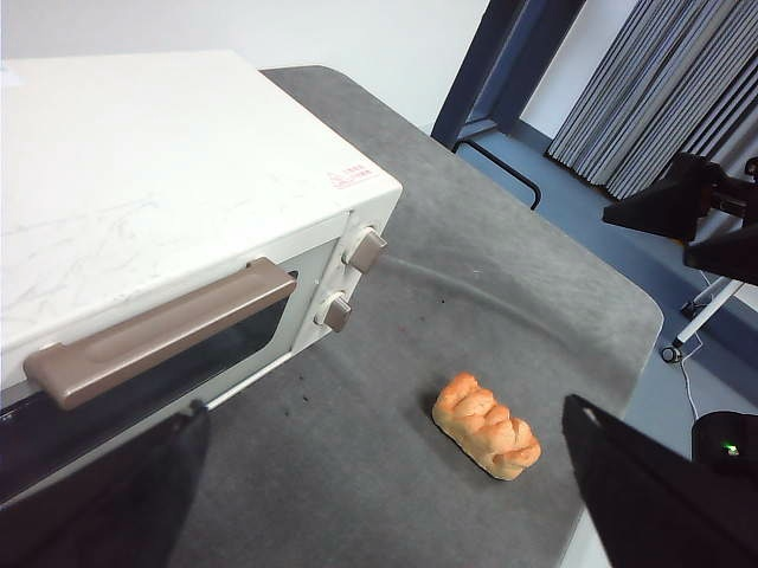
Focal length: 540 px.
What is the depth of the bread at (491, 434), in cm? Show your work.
Physical size ≈ 10.1 cm
Opposite edges: (443, 390), (527, 466)
Size in pixels = √((527 - 443)² + (466 - 390)²) = 113 px
Distance = focal length × physical size / size in pixels = 540 × 10.1 / 113 = 48.3 cm
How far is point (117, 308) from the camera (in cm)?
24.3
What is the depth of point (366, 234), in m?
0.415
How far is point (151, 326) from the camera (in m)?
0.251
